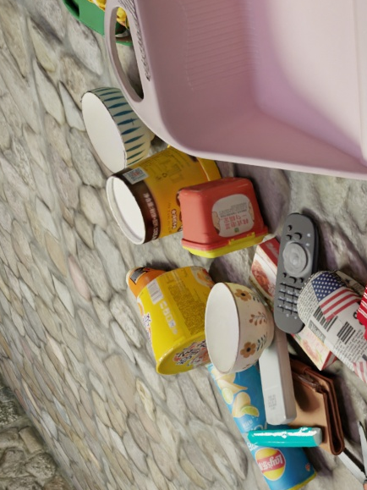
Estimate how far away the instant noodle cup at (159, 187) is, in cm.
98.5
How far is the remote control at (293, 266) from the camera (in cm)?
86.4
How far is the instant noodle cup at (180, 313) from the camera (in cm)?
108.9
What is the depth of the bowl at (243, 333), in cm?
96.6
